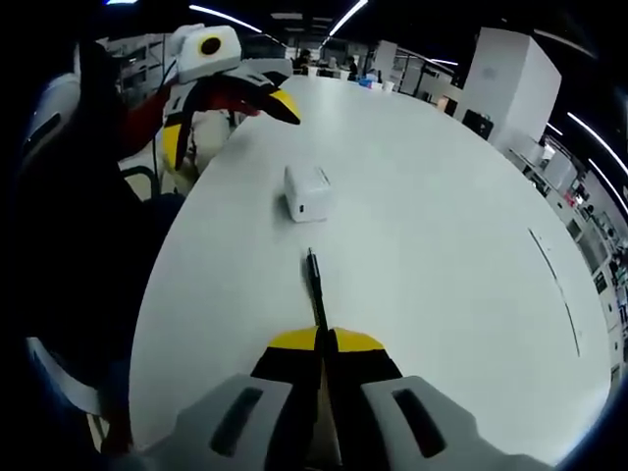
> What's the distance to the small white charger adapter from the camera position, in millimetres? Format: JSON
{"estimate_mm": 161}
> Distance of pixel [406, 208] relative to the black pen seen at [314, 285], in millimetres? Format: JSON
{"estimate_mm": 149}
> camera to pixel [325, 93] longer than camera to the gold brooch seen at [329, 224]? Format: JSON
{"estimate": null}
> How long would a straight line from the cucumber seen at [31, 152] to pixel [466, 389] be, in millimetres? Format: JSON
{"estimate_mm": null}
